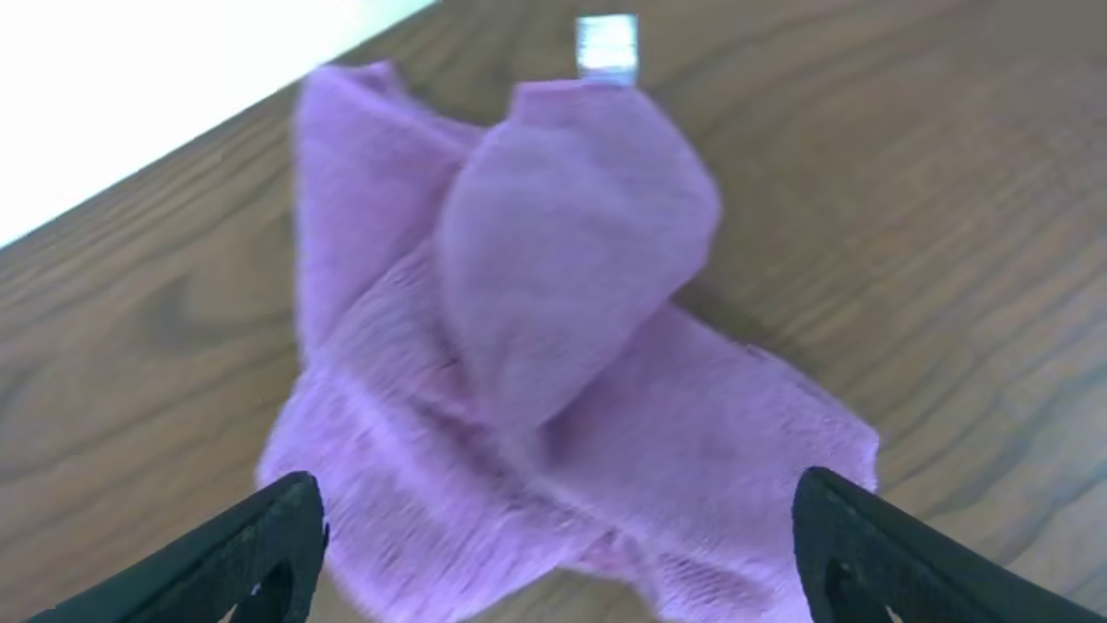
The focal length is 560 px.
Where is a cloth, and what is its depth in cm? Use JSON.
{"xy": [537, 431], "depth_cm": 16.3}
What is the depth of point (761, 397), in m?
0.17
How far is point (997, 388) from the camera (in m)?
0.21
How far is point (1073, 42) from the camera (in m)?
0.24
